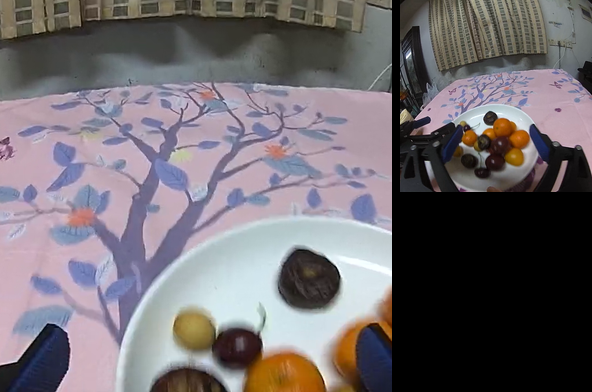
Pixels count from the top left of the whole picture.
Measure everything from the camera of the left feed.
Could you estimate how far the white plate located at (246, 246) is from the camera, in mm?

249 mm

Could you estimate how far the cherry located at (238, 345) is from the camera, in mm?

179 mm

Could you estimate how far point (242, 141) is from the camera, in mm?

430 mm

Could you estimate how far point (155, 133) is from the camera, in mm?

441 mm

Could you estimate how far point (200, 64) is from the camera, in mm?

1011 mm

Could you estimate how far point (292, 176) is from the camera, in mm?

374 mm

